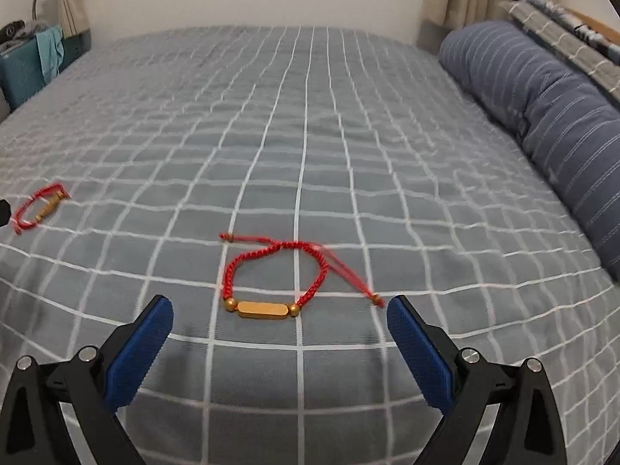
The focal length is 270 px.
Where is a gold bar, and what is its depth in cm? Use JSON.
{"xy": [271, 311], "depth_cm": 14.7}
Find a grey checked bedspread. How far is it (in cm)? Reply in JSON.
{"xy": [343, 140], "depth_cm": 31.9}
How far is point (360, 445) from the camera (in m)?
0.098
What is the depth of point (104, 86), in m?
0.518
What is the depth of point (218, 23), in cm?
78.2
